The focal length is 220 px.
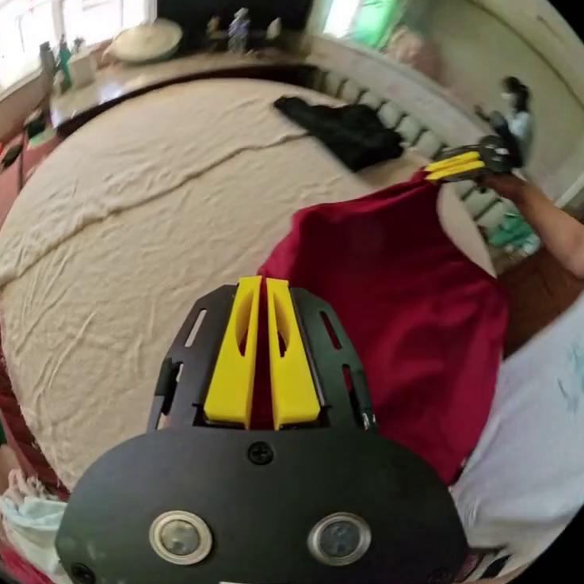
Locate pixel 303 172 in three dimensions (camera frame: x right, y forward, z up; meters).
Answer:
(0.030, 0.432, 0.253)

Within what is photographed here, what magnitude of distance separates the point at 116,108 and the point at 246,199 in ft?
1.956

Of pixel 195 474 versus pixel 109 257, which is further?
pixel 109 257

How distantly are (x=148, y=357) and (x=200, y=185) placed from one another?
0.991 ft

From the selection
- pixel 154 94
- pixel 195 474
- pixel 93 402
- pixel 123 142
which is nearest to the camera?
pixel 195 474

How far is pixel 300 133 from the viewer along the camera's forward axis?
1.601 feet

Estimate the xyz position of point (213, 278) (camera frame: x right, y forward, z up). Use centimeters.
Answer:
(-10.9, 29.5, 1.8)

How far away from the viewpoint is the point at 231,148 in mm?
406

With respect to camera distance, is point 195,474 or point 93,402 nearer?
point 195,474

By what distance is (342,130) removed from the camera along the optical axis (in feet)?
1.491

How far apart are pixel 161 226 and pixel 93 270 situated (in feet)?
0.422

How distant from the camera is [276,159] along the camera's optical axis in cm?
42.6

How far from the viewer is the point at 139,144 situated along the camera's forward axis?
35.1 centimetres

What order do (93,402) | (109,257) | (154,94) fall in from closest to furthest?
1. (93,402)
2. (109,257)
3. (154,94)

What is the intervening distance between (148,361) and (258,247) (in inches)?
8.86

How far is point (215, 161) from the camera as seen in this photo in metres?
0.379

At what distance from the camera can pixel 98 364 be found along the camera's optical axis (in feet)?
0.677

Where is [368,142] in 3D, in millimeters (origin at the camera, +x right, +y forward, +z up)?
(198, 455, 358)

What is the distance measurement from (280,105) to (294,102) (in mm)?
40

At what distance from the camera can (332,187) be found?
437 mm

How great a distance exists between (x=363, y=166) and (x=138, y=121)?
0.604 meters

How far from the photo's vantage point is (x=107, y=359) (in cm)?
21.3

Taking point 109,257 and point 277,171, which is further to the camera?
point 277,171
